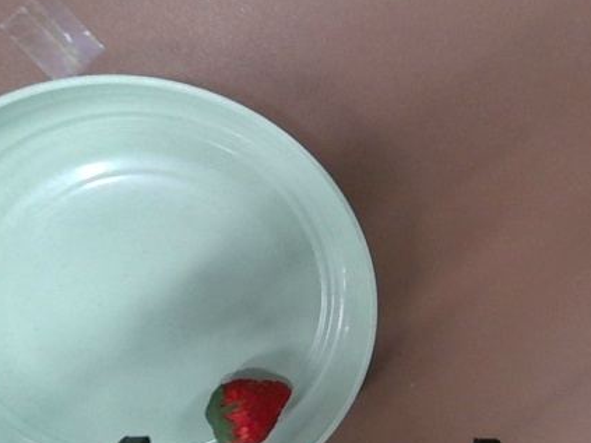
- Could you figure out which of point (13, 148) and point (573, 284) is farther away? Reply in plain English.
- My answer is point (573, 284).
- From the camera, how far is point (563, 185)? Roughly is fine. Reply in plain English.
- Around 26 centimetres.
- Point (563, 185) from point (362, 319), distance? Roughly is fine. Reply in plain English.
- They're about 12 centimetres apart.
- Work out how far point (136, 308) is from the camera's viewpoint. Roughly is fine. Reply in plain English.
- That's 24 centimetres.
- I need to know if point (362, 319) is closer than 14 centimetres to the camera. (yes/no)
- no
- From this vantage point, how far off is point (485, 186)? Roughly is fine. Reply in plain English.
- The depth is 25 centimetres.
